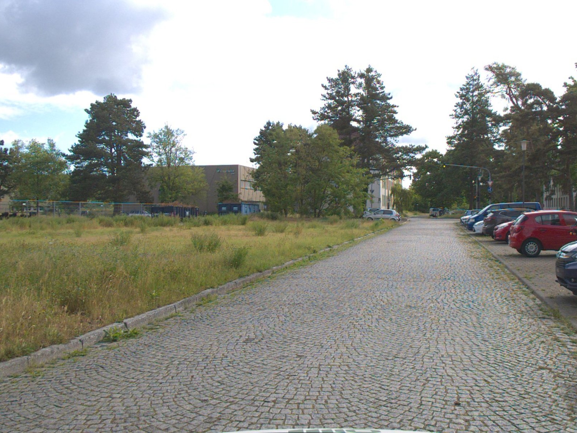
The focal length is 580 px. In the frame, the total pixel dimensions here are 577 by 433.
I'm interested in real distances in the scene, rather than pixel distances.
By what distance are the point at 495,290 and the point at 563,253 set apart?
1.62 m

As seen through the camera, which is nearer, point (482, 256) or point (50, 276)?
point (50, 276)

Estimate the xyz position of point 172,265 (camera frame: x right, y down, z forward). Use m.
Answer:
(-2.44, 0.98, 12.30)

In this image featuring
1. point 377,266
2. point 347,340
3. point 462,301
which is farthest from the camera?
point 377,266

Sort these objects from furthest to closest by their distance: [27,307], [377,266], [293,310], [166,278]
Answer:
[377,266] > [166,278] > [293,310] > [27,307]

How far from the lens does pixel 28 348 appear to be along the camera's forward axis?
640 centimetres

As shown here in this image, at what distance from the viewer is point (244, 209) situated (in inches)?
2291

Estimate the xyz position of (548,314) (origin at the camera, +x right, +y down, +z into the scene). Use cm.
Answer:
(399, 144, 884)

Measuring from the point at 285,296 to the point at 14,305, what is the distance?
14.7 ft

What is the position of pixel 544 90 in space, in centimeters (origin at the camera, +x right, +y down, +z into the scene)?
(2618, -1233, 5890)

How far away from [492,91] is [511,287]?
6933 cm

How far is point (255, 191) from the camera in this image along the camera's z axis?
64.2 meters

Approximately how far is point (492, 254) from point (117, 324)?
52.0 feet

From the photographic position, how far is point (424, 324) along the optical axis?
787 centimetres

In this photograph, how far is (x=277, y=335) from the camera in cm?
726

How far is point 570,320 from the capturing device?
8372 mm

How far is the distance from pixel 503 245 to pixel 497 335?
62.2 feet

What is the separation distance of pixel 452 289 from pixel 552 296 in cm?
178

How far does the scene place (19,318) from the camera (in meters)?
7.13

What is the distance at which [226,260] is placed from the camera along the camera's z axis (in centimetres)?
1403

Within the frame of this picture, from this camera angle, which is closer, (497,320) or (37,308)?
(37,308)

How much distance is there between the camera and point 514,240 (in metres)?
19.6

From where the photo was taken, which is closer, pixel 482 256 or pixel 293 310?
pixel 293 310
